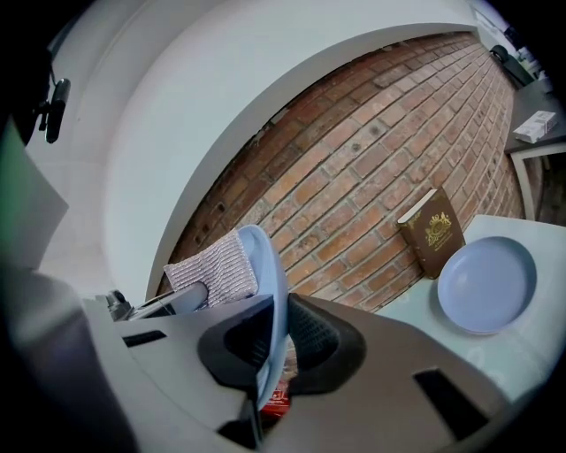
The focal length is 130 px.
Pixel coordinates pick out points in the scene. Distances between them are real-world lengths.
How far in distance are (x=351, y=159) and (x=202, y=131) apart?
1.298ft

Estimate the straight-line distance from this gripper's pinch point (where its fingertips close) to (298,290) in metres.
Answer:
0.343

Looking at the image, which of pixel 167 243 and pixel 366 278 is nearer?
pixel 366 278

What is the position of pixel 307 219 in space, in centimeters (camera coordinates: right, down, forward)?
(6.0, -1.4, 37.4)

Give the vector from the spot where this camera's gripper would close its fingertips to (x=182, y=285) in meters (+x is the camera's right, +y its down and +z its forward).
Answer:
(-0.128, 0.026, 0.033)

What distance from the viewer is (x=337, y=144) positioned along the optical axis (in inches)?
12.87

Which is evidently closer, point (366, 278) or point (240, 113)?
point (240, 113)

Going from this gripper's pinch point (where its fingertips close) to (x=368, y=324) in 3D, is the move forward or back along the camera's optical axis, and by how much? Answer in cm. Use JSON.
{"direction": "back", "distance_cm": 5.2}

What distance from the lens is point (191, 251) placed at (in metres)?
0.516

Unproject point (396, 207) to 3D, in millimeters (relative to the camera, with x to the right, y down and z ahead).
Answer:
(304, -48, 305)

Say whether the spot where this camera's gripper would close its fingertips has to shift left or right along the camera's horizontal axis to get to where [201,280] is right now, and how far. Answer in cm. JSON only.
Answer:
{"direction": "left", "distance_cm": 10.3}

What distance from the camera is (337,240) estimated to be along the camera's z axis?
1.174 feet

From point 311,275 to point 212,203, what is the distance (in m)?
0.423

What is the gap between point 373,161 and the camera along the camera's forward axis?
1.010ft

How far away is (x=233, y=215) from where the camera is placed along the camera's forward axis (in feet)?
1.423

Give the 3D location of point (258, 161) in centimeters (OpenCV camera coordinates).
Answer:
(-8.6, -19.8, 38.8)

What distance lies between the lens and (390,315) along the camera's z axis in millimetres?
285

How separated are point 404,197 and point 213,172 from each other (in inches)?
21.67

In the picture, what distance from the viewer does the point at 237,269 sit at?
15.6 centimetres

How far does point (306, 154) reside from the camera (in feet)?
1.153

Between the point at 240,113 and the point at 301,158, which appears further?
the point at 301,158

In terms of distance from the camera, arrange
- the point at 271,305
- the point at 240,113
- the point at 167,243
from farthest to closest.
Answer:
the point at 167,243 → the point at 240,113 → the point at 271,305

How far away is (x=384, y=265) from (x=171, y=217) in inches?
26.05

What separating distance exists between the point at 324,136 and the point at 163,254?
0.746m

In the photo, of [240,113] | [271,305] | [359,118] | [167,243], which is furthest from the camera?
[167,243]

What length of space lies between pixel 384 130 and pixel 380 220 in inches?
10.42

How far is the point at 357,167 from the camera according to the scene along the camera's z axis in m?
0.322
